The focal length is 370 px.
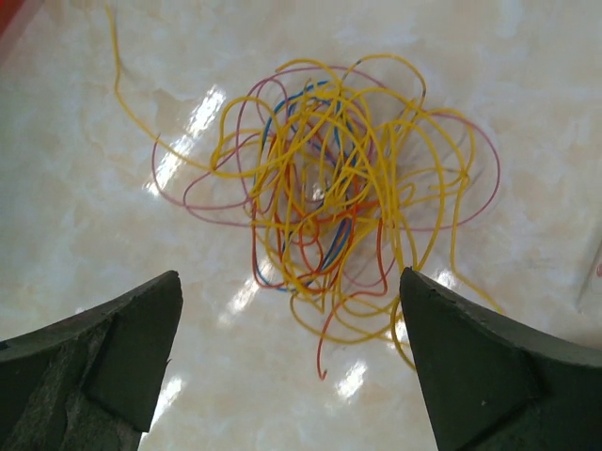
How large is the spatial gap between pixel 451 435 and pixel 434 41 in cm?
21.0

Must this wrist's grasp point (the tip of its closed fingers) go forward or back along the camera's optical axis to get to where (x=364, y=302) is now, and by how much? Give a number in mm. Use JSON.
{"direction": "forward", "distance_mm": 95}

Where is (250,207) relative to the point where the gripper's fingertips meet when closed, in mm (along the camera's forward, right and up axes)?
(96, -30, 34)

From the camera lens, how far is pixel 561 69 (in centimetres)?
21.2

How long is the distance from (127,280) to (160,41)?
0.165 m

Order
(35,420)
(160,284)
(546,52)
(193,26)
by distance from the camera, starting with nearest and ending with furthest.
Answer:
(35,420), (160,284), (546,52), (193,26)

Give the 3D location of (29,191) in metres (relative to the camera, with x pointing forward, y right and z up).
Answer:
(0.264, -0.197, 0.027)

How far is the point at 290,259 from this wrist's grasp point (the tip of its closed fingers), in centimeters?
9.7

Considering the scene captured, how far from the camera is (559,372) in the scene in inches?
2.38

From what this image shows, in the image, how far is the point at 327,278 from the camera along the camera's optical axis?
0.801 ft

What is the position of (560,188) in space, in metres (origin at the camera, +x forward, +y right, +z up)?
(0.220, 0.157, 0.024)

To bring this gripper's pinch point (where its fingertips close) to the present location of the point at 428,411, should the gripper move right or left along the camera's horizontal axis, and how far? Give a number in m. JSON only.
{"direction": "right", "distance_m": 0.045}

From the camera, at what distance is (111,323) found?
9.1 centimetres

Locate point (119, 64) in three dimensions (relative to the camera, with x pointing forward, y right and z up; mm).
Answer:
(244, -121, 110)

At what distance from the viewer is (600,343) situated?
8.98 inches

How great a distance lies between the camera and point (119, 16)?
0.786 feet

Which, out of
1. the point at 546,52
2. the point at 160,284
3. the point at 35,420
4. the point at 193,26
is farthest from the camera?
the point at 193,26

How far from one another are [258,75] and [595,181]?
0.215 meters

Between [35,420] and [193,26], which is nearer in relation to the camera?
[35,420]

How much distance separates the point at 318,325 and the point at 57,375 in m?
0.193

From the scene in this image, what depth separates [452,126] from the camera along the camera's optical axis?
223 mm

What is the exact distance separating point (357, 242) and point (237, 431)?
0.165 meters

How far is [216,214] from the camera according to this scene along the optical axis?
0.249 meters

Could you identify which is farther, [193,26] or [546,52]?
[193,26]

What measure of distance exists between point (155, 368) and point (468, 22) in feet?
0.795

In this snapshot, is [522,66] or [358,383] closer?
[522,66]

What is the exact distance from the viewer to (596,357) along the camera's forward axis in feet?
0.229
